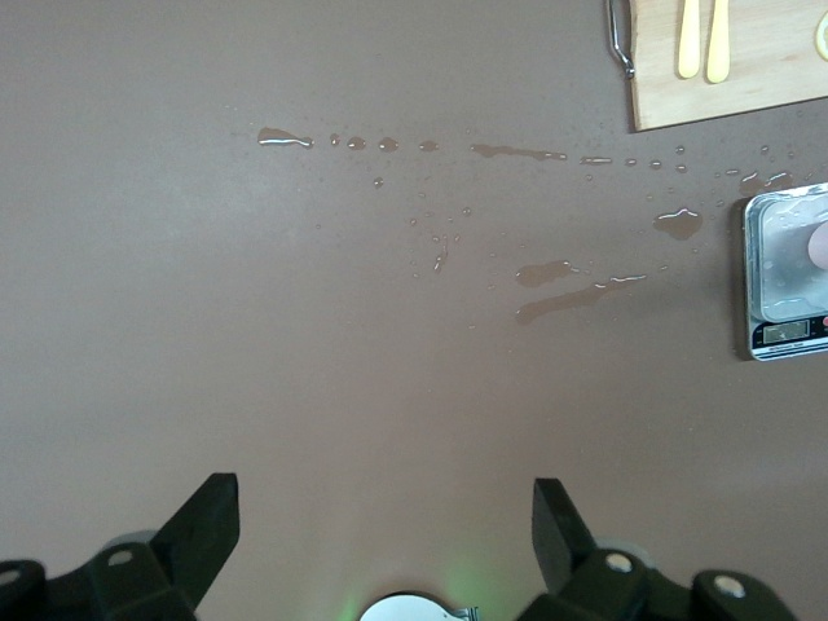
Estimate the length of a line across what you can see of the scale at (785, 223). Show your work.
Physical size ≈ 20.3 cm
Edges: (785, 190), (785, 357)
Apparent size = 357 − 190 = 167 px
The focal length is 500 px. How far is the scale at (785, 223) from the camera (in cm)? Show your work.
Depth = focal length × physical size ÷ apparent size = 500 × 20.3 ÷ 167 = 60.8 cm
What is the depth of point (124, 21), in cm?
54.7
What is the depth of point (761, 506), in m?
0.679
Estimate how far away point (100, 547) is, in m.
0.693
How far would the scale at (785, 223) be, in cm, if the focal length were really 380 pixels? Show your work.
Depth = focal length × physical size ÷ apparent size = 380 × 20.3 ÷ 167 = 46.2 cm
